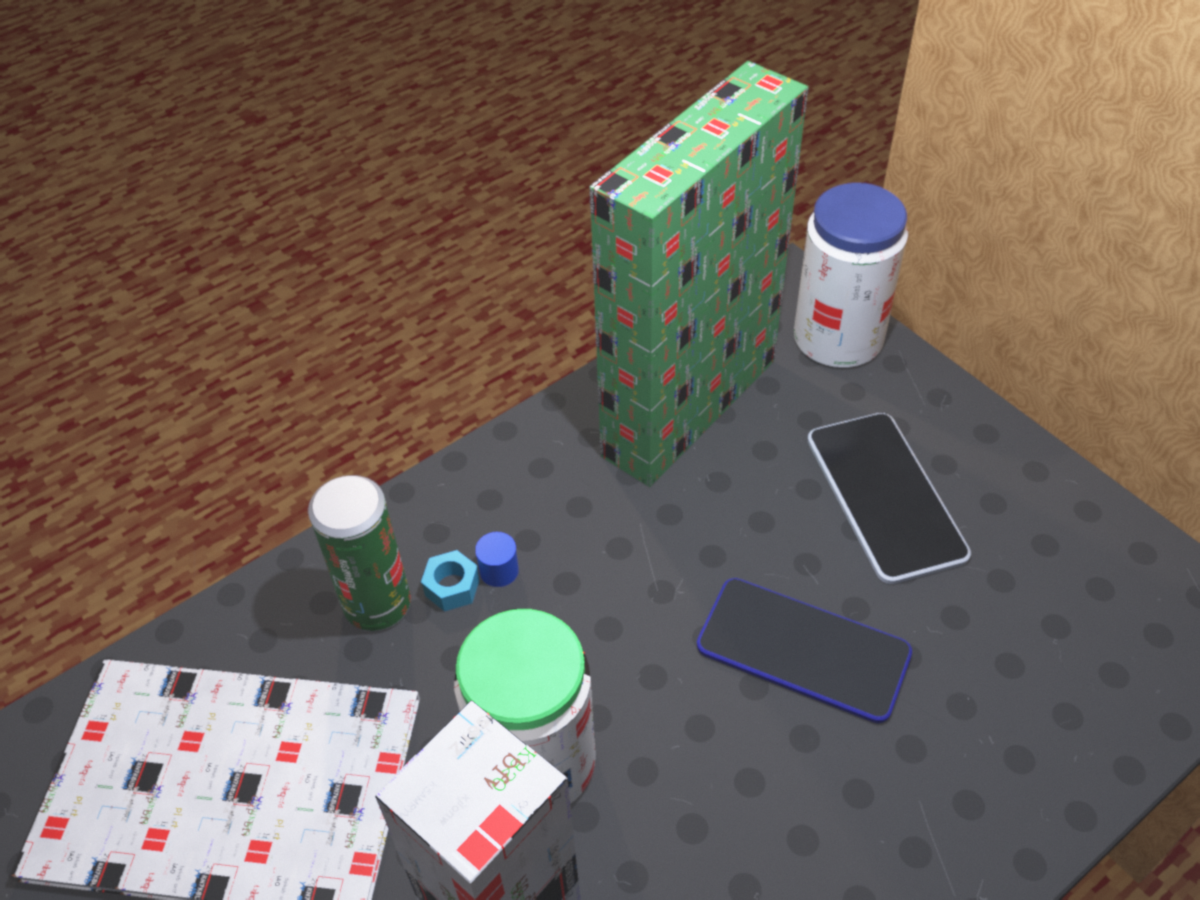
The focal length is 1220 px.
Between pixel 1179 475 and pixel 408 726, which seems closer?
pixel 408 726

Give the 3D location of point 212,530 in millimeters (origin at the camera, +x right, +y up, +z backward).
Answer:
(-614, -128, -1937)

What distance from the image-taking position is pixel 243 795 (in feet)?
2.777

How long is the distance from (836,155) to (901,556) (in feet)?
5.553

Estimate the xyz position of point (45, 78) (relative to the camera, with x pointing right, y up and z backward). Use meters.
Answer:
(-1.241, 0.831, -2.734)

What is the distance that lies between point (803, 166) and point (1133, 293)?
1.454 meters

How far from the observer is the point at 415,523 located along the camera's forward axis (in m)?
1.003

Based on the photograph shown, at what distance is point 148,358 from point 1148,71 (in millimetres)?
1740

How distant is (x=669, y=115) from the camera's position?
2.589 metres

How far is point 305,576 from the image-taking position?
3.193 feet

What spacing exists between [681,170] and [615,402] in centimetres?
21.4

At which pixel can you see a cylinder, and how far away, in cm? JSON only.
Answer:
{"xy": [497, 559], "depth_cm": 94.1}

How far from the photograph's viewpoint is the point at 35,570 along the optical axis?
1.897 m

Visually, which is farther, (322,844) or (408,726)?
(408,726)

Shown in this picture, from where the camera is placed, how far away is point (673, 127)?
33.63 inches

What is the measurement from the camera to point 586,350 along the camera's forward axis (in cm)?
216.3

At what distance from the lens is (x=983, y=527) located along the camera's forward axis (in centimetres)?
98.6

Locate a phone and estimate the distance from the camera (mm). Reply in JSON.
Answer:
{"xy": [888, 498], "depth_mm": 997}
